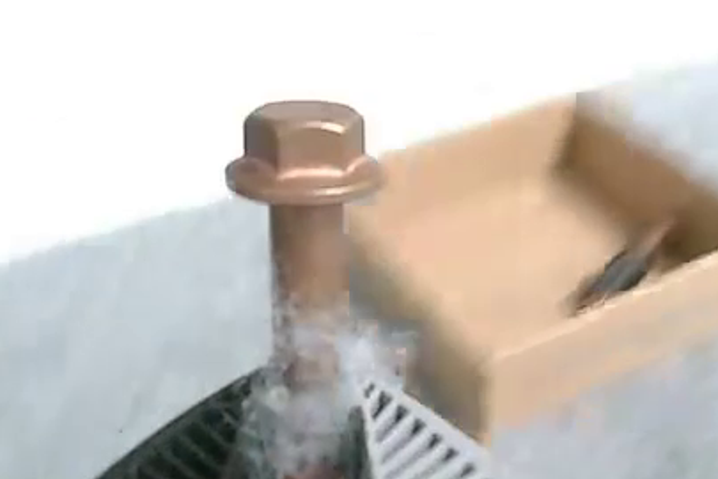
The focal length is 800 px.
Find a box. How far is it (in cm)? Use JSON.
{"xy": [491, 219], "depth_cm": 46.0}
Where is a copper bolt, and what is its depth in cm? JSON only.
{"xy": [304, 165], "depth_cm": 11.1}
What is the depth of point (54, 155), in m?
0.479
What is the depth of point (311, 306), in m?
0.118
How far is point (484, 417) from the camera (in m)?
0.337
